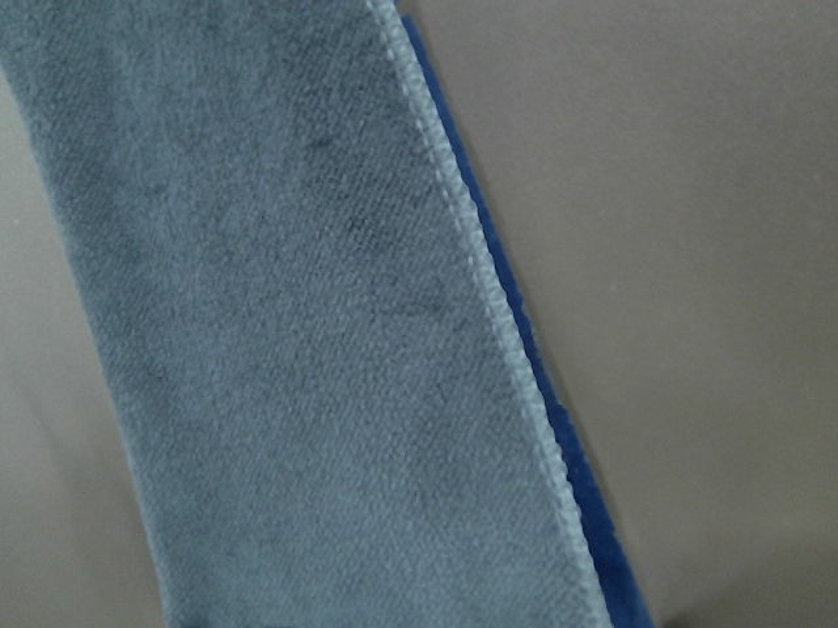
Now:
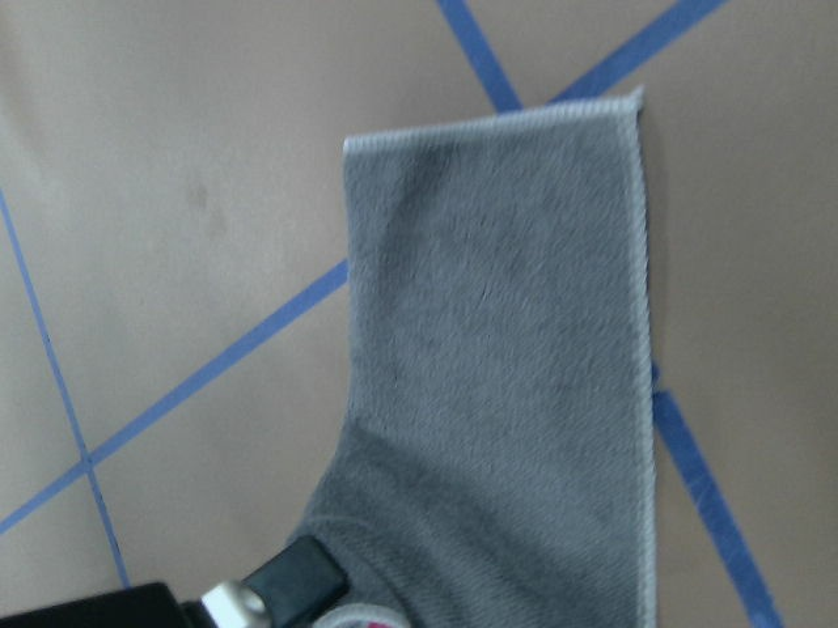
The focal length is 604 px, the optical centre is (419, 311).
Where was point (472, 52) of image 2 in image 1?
out of view
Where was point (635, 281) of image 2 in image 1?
out of view
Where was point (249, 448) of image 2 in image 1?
out of view
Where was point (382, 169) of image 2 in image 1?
out of view
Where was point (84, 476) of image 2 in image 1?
out of view
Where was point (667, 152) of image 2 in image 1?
out of view
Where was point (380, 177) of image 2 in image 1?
out of view
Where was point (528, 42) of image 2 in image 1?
out of view
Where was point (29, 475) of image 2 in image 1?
out of view
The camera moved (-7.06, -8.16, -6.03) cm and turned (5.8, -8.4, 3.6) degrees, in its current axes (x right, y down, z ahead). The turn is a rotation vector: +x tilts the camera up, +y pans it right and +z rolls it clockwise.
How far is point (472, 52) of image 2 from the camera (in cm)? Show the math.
Same point in image 1: out of view, so can't triangulate
Estimated depth ≈ 24.1 cm
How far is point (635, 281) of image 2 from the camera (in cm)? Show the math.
Same point in image 1: out of view, so can't triangulate
Estimated depth ≈ 21.0 cm
